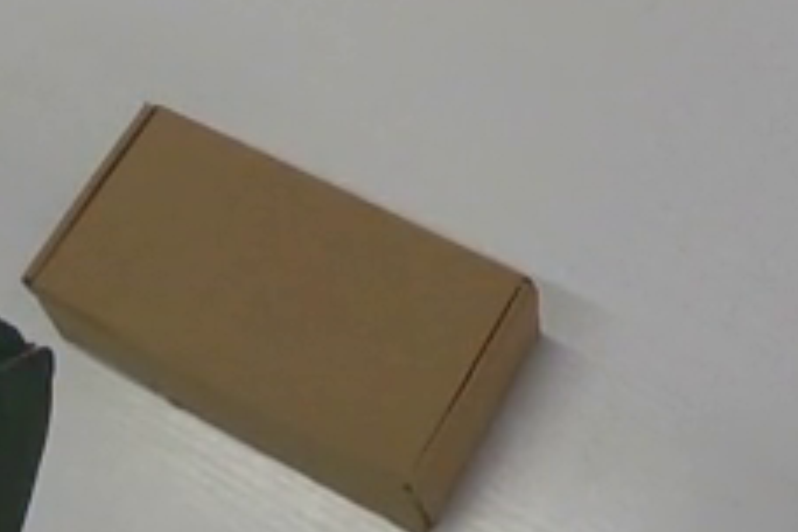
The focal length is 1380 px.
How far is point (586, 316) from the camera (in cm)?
56.2
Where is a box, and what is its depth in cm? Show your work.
Location: (292, 313)
Edge pixels: (83, 194), (491, 417)
Apparent span = sqrt((491 - 83)**2 + (417 - 194)**2) = 465 px
Actual span ~ 18.5 cm
Depth = focal length * actual span / apparent span = 1380 * 18.5 / 465 = 54.9 cm
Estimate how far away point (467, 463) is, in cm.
53.0
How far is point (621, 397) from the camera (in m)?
0.545
